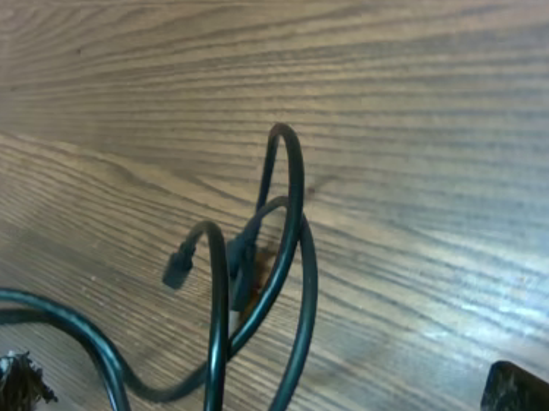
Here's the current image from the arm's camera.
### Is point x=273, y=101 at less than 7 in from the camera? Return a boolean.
False

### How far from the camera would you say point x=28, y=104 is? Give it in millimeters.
406

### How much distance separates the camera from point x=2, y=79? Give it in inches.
17.2

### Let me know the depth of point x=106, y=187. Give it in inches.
13.1

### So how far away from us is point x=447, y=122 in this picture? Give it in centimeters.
23.4

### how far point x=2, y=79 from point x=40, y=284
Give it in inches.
8.6

